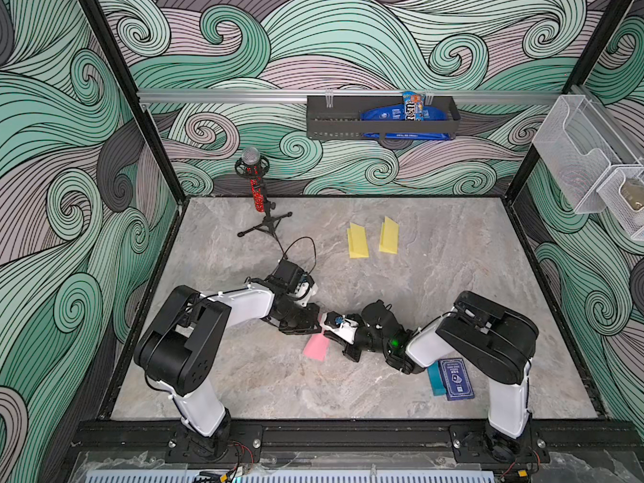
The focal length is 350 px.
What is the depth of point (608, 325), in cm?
84.9
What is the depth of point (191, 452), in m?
0.73
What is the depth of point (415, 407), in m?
0.80
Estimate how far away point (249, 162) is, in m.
0.97
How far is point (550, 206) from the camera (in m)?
1.06
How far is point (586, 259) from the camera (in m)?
0.92
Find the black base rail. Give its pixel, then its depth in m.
(85, 441), 0.760 m
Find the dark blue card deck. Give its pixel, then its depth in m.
(454, 375), 0.823 m
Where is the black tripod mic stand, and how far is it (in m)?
(256, 166), 0.979 m
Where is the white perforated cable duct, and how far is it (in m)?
(96, 482), 0.705 m
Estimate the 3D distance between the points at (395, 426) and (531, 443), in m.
0.29
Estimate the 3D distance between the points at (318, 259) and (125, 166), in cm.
60.4
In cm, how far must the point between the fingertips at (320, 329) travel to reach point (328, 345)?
4.7
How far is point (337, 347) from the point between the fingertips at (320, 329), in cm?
6.6
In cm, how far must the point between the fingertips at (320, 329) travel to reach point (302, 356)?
8.0
